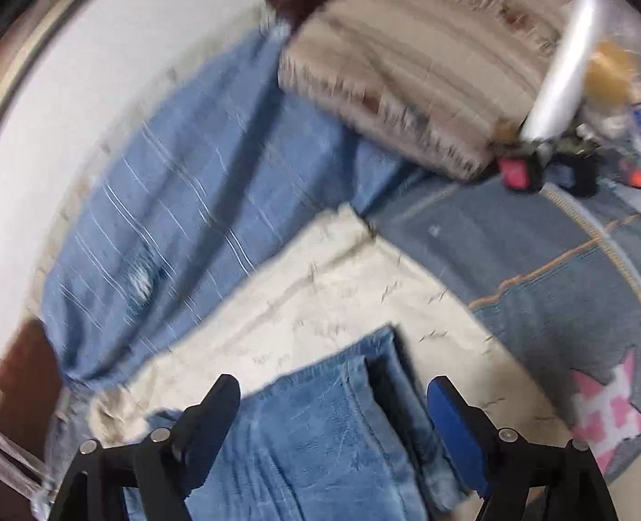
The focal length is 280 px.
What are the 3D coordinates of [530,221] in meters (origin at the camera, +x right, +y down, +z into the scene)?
(0.223, -0.051, 0.238)

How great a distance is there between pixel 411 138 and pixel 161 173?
18.54 inches

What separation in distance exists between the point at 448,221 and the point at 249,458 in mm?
345

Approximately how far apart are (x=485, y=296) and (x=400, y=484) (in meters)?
0.166

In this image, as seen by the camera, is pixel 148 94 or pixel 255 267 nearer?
pixel 255 267

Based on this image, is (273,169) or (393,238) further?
(273,169)

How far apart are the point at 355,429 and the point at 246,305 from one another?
297mm

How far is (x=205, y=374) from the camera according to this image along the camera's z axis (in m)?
0.389

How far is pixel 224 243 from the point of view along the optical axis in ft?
1.643

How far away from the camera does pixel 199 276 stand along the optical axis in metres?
0.507

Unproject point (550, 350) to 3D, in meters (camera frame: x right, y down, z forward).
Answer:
(0.168, 0.058, 0.144)

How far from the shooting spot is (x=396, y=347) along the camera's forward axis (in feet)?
0.742

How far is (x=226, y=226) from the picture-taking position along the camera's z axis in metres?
0.491

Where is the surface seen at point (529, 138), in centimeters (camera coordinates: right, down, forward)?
(25.4, -16.3, 25.3)

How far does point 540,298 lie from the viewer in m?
0.176

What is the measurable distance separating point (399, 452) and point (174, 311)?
513mm

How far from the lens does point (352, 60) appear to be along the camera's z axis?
0.269m

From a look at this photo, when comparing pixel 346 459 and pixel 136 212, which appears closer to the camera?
pixel 346 459

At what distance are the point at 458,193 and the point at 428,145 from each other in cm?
8.9

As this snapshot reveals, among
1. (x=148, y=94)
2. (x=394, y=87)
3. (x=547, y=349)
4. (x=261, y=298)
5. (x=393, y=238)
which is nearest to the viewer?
(x=547, y=349)

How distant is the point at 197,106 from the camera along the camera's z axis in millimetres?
462

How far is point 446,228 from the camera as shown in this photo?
308 millimetres

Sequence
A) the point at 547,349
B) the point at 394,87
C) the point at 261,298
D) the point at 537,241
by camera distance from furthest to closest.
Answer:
the point at 261,298
the point at 394,87
the point at 537,241
the point at 547,349
